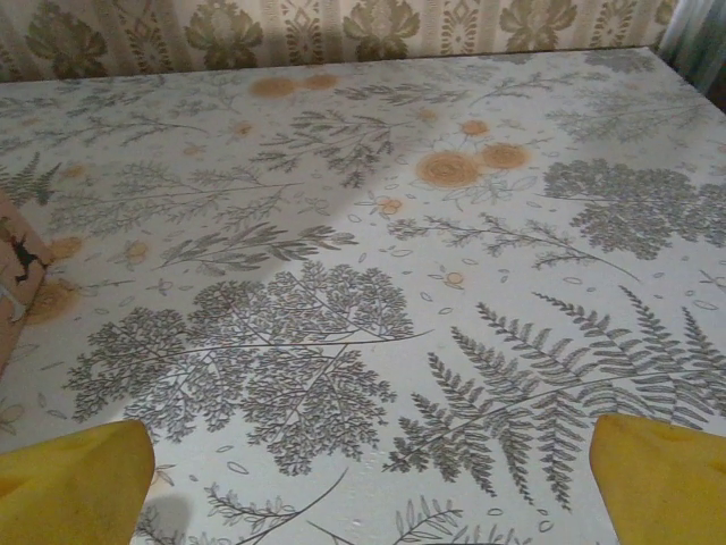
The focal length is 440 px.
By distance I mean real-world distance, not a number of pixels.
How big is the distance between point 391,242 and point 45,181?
240 mm

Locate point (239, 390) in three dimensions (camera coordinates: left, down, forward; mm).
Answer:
(54, 50, 189)

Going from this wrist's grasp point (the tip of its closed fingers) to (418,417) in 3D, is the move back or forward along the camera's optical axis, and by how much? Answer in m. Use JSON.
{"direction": "forward", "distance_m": 0.085}

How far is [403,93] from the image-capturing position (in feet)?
1.18

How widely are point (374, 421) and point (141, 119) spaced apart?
1.006 feet

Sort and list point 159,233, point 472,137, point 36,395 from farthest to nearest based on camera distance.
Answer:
point 472,137 > point 159,233 > point 36,395

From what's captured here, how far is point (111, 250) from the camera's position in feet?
0.82

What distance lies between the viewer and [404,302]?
21.8 centimetres

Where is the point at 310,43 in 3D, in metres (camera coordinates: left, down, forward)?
(0.052, -0.210, 0.406)

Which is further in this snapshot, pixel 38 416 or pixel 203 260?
pixel 203 260

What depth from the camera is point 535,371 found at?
0.19 meters

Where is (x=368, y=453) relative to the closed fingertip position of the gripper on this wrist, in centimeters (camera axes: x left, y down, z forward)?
(0.0, 3.4, 7.6)

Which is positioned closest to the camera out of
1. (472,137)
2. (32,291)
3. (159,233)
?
(32,291)

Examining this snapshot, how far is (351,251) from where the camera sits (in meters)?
0.24

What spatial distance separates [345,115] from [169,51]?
195 mm

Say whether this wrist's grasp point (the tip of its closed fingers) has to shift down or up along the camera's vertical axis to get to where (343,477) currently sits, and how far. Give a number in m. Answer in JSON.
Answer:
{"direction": "down", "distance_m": 0.041}

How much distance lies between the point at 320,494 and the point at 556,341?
12.1 centimetres

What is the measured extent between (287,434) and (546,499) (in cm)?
9.9

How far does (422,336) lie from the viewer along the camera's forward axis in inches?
8.04

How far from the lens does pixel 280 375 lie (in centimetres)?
19.3

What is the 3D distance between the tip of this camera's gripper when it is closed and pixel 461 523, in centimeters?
8.5

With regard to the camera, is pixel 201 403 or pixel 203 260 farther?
pixel 203 260

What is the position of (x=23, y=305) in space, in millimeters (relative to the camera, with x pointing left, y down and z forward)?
(170, 17, 217)

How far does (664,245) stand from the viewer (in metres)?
0.24

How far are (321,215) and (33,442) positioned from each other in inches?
6.75

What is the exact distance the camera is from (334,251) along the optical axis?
242 millimetres
